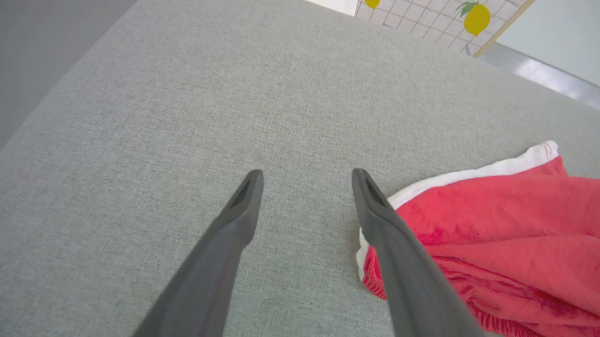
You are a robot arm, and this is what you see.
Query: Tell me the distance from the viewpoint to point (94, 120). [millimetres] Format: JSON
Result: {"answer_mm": 198}
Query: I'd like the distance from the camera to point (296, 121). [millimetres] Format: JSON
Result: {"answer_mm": 215}
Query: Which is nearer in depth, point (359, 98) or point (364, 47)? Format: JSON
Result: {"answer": "point (359, 98)"}
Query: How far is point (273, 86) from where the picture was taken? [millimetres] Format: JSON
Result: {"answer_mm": 230}
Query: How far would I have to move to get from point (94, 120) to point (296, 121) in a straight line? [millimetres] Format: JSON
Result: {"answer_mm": 180}
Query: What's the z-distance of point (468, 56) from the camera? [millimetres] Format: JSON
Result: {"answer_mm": 326}
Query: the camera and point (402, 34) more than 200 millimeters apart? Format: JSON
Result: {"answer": true}
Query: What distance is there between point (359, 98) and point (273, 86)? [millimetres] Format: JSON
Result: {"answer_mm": 89}
